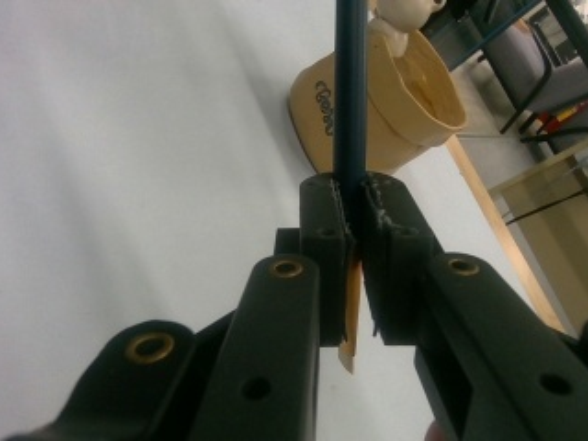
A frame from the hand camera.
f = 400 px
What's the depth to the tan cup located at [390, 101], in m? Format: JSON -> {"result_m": 0.195}
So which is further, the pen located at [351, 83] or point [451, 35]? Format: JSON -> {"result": "point [451, 35]"}
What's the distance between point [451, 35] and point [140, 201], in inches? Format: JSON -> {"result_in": 67.1}
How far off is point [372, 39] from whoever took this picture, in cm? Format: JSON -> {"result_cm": 19.9}
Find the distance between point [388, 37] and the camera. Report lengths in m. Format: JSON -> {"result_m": 0.195}
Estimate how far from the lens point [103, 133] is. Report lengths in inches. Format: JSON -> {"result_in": 6.7}
